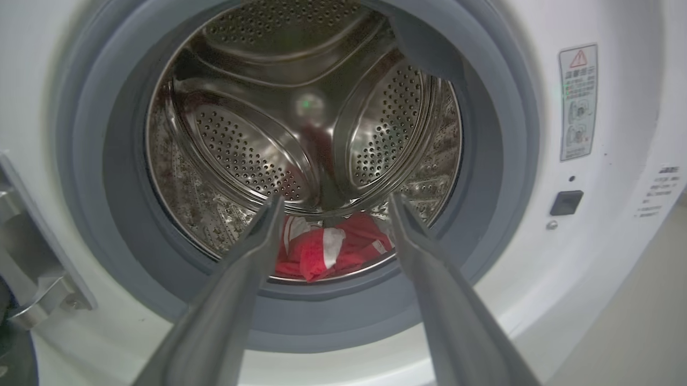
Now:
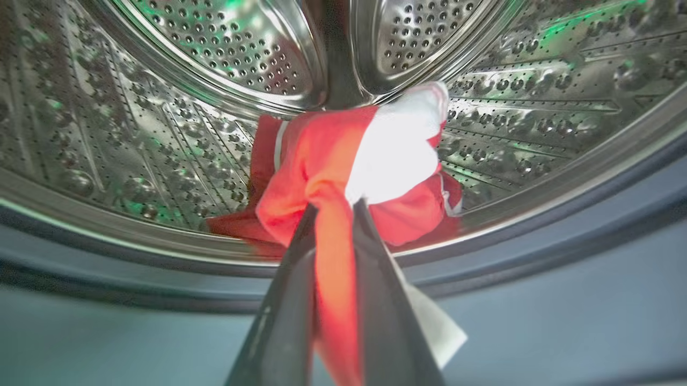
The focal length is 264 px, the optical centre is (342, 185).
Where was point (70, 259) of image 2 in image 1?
[191, 264]
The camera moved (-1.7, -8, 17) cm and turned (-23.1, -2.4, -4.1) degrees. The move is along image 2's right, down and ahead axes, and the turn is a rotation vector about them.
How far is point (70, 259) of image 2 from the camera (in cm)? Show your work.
In image 1: (191, 264)
Lens distortion: too large to triangulate
Depth ≈ 12.1 cm
